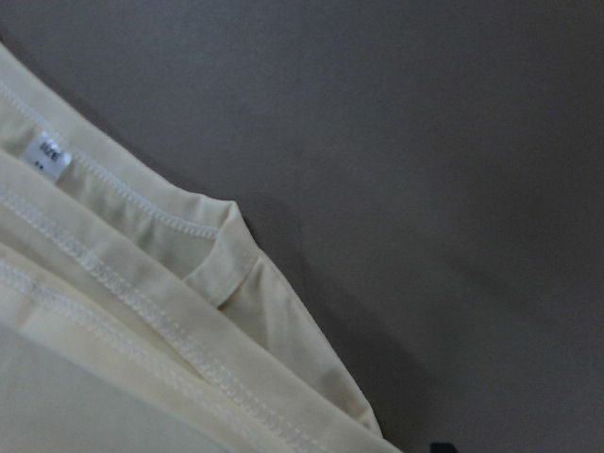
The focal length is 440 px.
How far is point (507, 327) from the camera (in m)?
0.17
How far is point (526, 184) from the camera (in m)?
0.17
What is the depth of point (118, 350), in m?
0.17
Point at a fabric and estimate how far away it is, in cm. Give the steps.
Location: (152, 264)
Edge pixels: (109, 381), (230, 201)
Size in pixels = √((230 - 109)² + (381 - 201)²) = 217 px
Physical size ≈ 8.5 cm
Depth = focal length × physical size / size in pixels = 440 × 8.5 / 217 = 17.2 cm
